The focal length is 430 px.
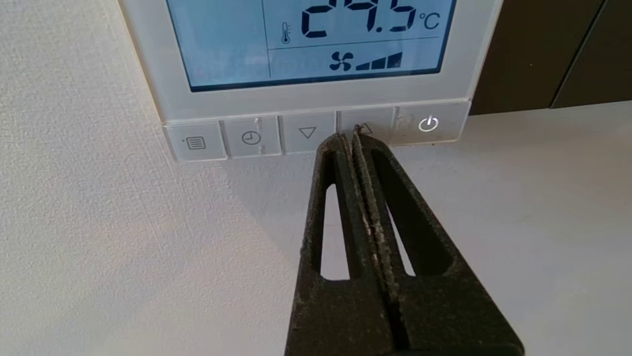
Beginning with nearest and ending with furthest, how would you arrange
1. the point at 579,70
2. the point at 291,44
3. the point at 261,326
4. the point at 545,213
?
the point at 291,44
the point at 579,70
the point at 545,213
the point at 261,326

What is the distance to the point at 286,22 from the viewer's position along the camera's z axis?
0.089m

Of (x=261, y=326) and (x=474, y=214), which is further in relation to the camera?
(x=261, y=326)

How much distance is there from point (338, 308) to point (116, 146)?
9.7cm

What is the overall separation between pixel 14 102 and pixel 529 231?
0.208 m

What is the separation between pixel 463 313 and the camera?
0.251 feet

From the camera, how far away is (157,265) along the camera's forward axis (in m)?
0.186

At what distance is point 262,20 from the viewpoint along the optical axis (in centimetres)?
8.8

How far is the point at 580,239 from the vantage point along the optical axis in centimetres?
20.9

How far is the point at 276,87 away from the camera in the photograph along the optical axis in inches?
3.99

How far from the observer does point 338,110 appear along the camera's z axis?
0.357 feet

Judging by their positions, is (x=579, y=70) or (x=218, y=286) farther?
(x=218, y=286)

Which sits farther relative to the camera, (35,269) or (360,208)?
(35,269)

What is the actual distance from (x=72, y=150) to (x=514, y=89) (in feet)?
0.451

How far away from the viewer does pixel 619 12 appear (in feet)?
0.362

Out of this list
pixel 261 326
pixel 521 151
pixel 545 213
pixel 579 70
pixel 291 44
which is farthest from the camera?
pixel 261 326

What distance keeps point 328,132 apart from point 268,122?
0.016 m

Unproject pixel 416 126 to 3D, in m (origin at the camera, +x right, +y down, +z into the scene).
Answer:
(0.027, -0.014, 0.116)

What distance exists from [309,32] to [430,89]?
35 millimetres

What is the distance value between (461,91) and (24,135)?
0.130m

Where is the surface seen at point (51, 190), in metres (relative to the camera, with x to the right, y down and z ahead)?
(-0.094, 0.005, 0.146)

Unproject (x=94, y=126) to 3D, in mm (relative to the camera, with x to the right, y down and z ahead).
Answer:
(-70, -16, 129)

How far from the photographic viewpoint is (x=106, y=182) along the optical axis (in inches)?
5.78
